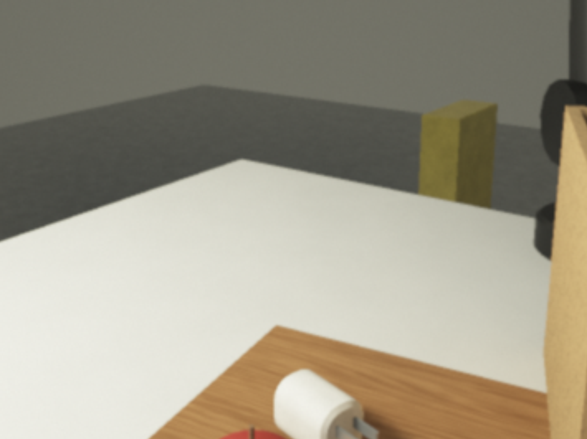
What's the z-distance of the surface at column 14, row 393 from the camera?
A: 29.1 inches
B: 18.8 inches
B
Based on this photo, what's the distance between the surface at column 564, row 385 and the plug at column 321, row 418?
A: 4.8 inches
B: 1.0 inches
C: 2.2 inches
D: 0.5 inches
A
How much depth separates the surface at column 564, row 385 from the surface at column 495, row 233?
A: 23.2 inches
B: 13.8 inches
B
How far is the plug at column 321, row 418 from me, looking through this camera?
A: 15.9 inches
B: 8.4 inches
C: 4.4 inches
A
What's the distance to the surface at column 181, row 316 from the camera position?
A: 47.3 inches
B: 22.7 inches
B
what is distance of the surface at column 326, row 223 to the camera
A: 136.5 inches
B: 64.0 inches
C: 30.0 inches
C
